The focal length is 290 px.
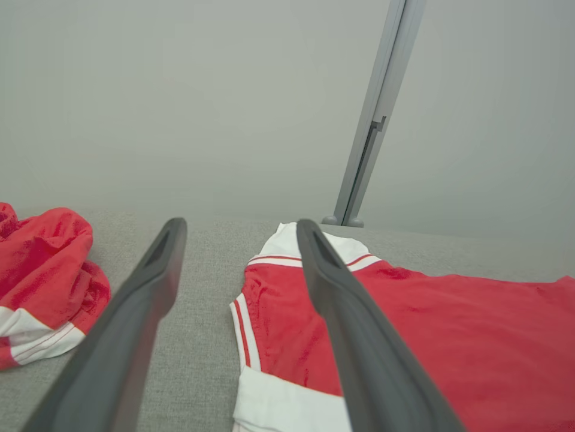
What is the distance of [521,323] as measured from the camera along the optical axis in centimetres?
32.2

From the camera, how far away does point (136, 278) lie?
0.243ft

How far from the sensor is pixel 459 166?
2.495 ft

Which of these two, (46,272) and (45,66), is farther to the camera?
(45,66)

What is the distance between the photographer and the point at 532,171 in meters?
0.788

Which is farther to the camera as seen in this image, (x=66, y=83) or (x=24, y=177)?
(x=24, y=177)

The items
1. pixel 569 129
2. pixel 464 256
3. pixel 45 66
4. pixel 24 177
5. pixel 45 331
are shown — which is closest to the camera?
pixel 45 331

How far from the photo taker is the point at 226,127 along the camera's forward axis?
649 millimetres

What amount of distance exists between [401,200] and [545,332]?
0.500m

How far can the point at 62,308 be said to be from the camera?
0.200m

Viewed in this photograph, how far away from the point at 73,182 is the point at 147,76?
32.7cm

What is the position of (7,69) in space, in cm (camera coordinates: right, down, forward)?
(-59.1, -31.1, 53.0)

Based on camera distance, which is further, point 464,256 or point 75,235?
point 464,256

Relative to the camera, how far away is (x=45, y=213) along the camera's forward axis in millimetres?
284

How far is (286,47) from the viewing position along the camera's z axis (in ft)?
1.934

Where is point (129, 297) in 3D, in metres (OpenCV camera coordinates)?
(-0.039, 0.020, 0.069)

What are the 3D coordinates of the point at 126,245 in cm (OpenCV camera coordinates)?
(-19.0, 3.6, 33.0)

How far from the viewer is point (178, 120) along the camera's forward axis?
62.8cm

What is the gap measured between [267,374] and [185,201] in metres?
0.582

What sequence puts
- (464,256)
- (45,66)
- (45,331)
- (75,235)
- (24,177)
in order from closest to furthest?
(45,331) < (75,235) < (464,256) < (45,66) < (24,177)

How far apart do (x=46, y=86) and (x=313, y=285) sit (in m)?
0.766

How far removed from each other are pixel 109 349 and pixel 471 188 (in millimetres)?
894

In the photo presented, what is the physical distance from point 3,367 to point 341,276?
0.250 m
